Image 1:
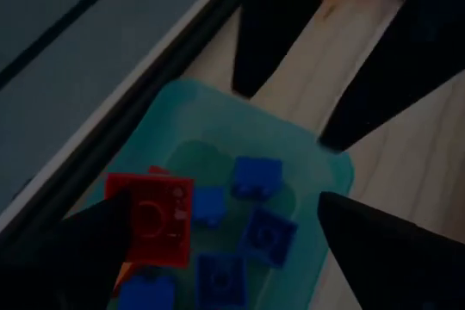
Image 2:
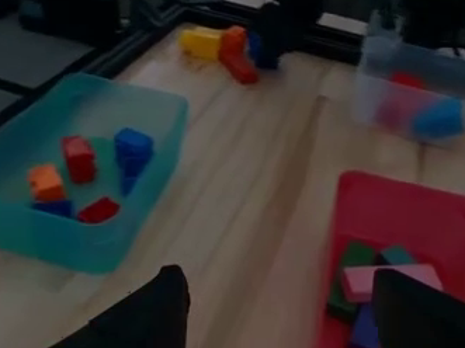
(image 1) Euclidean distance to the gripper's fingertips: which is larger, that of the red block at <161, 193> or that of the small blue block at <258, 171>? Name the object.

The small blue block

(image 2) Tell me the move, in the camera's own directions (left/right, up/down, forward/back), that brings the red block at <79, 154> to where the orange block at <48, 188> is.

0.5 inches to the left, 1.3 inches down, 1.4 inches back

